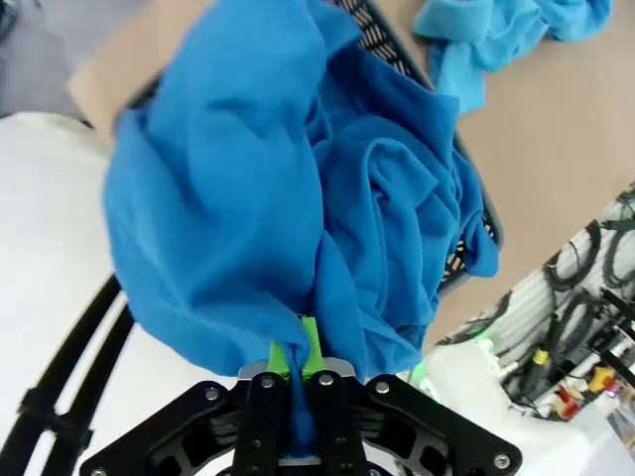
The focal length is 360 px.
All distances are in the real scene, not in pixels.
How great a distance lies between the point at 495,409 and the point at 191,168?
623 mm

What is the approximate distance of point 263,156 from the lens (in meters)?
0.15

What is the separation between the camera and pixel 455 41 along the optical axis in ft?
1.02

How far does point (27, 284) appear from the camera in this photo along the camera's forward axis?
0.53m

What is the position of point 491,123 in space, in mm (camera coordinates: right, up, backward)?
(217, 144, -394)

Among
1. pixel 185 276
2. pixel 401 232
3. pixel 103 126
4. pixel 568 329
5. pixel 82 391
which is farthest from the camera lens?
pixel 568 329

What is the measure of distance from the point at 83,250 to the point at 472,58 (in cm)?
81.4

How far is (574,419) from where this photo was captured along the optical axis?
713 millimetres

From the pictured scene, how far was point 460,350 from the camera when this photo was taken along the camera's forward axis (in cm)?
68.0

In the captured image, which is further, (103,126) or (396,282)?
(103,126)

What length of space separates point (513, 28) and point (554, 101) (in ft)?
0.54

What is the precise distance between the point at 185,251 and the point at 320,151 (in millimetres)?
133

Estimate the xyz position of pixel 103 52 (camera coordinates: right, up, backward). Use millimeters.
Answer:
(-235, 207, -310)

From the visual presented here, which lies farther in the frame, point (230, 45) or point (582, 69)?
point (582, 69)

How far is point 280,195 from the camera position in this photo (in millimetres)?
151

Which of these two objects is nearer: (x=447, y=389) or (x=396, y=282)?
(x=396, y=282)

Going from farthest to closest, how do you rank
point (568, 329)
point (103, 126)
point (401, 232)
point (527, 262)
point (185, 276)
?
1. point (568, 329)
2. point (527, 262)
3. point (103, 126)
4. point (401, 232)
5. point (185, 276)

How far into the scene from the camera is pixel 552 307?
714 millimetres

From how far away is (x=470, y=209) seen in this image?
274 millimetres

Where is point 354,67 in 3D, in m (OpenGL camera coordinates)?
(0.032, 0.142, -0.275)

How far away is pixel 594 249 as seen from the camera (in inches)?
26.16

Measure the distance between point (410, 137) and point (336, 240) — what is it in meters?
0.10

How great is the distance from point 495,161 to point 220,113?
1.265 feet
